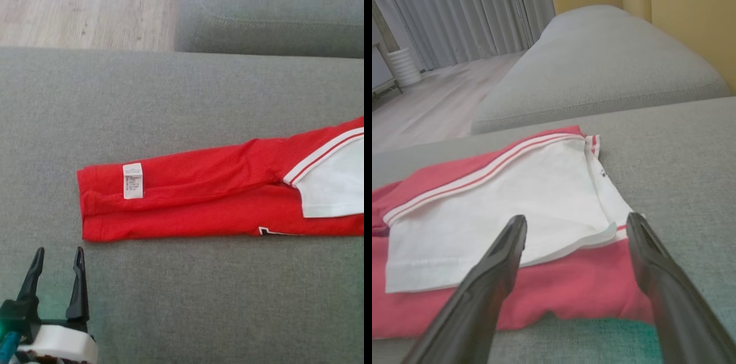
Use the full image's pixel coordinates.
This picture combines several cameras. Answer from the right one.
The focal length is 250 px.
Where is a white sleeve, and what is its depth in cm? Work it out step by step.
Position in the image: (491, 207)
Edge pixels: (389, 243), (610, 180)
Size in the image = sqrt((610 - 389)^2 + (243 - 180)^2) = 230 px
Physical size ≈ 15.5 cm
Distance = focal length * physical size / size in the image = 250 * 15.5 / 230 = 16.8 cm
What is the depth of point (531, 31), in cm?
299.0
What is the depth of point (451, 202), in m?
0.185
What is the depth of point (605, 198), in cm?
17.1
